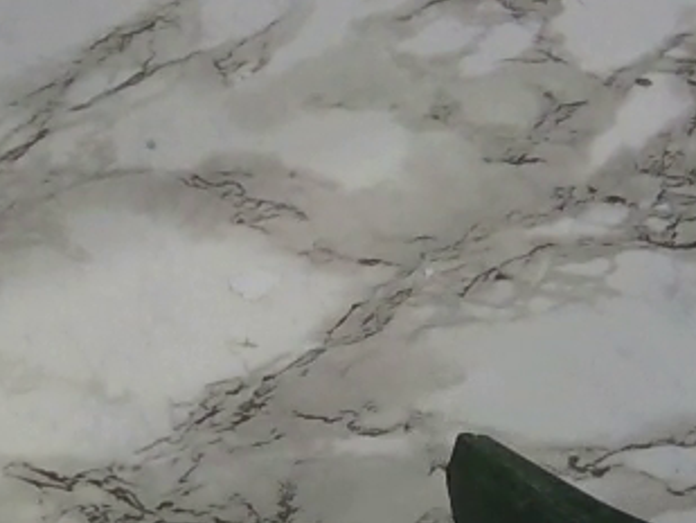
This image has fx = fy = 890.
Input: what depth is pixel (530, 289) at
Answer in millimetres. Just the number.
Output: 249
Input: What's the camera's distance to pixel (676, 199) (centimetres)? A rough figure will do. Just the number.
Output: 26
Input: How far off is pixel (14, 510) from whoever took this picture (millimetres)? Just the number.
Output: 220
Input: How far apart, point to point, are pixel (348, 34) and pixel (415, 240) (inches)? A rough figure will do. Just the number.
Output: 3
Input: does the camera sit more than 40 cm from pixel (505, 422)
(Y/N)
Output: N
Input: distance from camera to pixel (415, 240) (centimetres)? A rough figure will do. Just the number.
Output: 26
